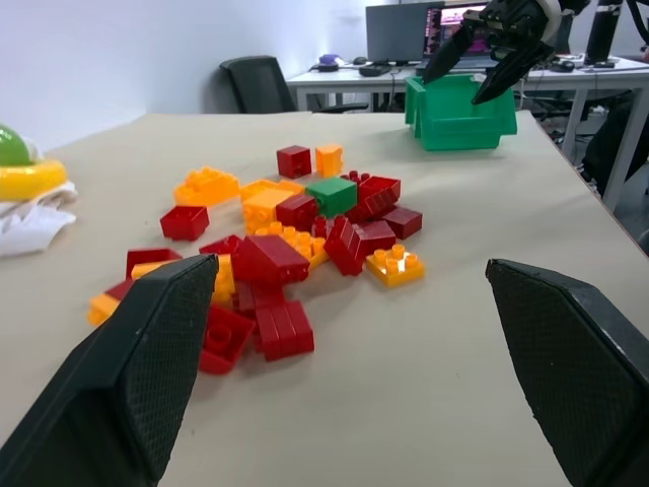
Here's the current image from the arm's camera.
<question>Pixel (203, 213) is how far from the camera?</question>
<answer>15.1 inches from the camera.</answer>
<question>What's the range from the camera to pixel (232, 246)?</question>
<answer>It's roughly 11.9 inches from the lens.</answer>
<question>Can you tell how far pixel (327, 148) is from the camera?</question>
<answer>Around 19.8 inches.</answer>
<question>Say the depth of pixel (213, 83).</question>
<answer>I'd say 43.6 inches.</answer>
